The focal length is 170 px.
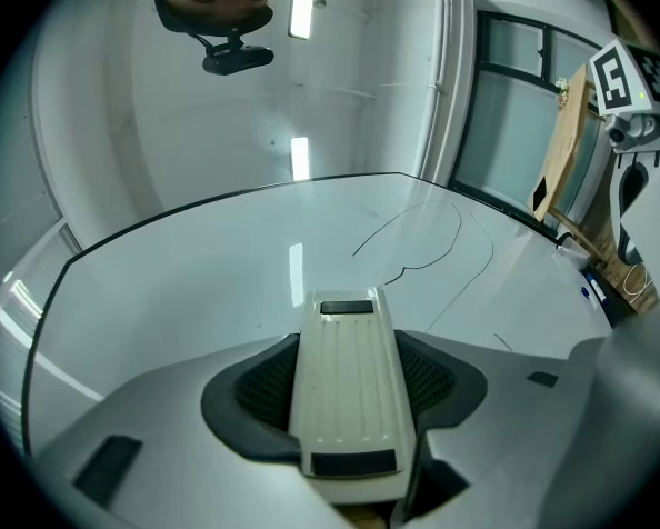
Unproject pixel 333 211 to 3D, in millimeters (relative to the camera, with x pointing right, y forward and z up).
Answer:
(6, 287, 94)

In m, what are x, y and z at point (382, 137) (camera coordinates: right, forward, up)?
(0.736, 1.957, 1.832)

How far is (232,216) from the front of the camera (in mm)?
255

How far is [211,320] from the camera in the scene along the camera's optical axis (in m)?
0.117

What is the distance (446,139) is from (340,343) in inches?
102.10

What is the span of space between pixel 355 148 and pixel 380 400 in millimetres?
2955

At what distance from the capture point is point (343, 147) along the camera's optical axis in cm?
216.5

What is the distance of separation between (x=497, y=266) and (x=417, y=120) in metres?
2.281

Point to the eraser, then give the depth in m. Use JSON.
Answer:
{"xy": [348, 396], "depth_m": 0.063}

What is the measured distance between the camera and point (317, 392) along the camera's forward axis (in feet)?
0.213

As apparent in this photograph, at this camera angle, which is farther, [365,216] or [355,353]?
[365,216]

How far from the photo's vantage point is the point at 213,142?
4.214ft

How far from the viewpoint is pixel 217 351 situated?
0.099 m

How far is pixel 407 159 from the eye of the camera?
72.28 inches

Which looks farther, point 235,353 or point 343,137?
point 343,137

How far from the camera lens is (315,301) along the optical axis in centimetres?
9.9

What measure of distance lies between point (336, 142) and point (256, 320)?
8.654 ft

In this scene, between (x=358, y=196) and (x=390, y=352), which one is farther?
(x=358, y=196)
